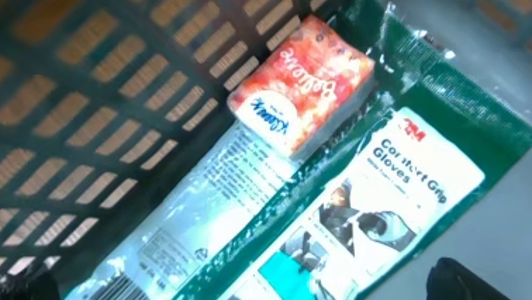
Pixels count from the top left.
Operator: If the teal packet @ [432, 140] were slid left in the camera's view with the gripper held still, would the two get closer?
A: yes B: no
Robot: A: yes
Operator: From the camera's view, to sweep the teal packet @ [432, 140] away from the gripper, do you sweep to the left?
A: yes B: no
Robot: B: no
